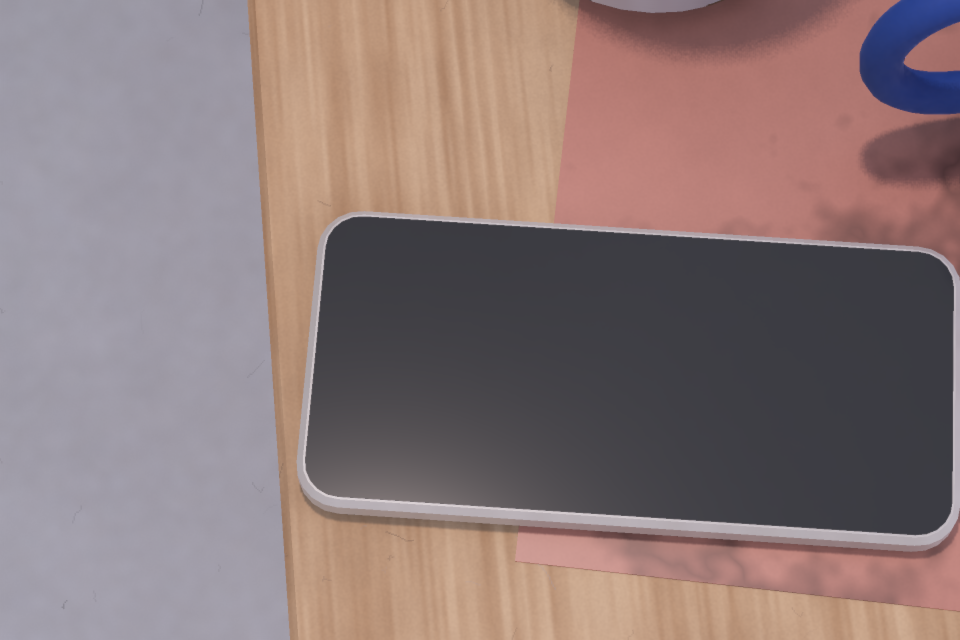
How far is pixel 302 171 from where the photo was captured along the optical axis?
0.629m

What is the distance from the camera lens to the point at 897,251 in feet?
2.010

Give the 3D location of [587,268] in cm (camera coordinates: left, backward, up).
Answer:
(-2.5, -61.1, 1.2)

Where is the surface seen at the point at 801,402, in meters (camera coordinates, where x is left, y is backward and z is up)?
(-0.073, -0.600, -0.019)

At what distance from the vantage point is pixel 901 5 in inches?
22.43

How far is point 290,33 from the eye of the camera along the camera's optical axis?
64.2cm

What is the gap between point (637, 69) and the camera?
25.13 inches

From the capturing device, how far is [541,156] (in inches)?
24.83

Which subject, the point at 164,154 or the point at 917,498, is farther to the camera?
the point at 164,154

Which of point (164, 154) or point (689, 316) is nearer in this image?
point (689, 316)

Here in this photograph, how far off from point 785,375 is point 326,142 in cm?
12.4

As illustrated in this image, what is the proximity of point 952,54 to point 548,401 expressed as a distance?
135 mm

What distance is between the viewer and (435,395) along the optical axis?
60.0 centimetres

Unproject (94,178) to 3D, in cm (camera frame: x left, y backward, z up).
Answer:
(20.4, -139.8, 7.5)

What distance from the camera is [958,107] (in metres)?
0.610

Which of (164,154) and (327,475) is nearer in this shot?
(327,475)

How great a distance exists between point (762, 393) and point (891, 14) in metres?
0.091

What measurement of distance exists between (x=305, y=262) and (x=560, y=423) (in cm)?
7.4

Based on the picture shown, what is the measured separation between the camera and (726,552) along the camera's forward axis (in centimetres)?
59.6

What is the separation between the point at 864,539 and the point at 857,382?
0.121ft

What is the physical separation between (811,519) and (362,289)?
4.54 inches
